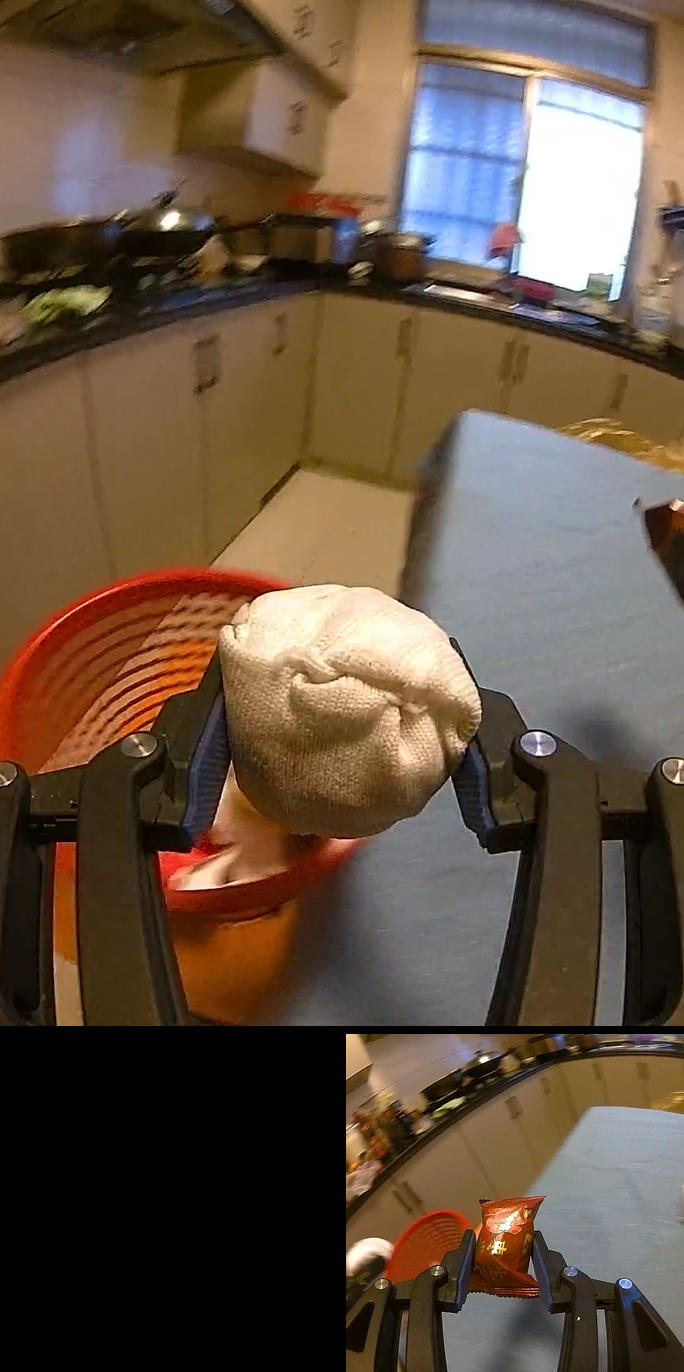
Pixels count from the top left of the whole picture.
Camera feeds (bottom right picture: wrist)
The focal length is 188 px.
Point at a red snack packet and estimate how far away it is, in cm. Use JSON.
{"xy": [506, 1241], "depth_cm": 10.2}
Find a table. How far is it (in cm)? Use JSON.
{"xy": [643, 1220], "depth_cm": 18.5}
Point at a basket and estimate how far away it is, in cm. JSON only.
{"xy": [431, 1241], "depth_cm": 39.1}
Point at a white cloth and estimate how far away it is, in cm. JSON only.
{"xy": [365, 1253], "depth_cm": 14.2}
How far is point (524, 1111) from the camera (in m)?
1.135
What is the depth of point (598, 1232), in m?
0.206
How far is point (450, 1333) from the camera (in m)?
0.171
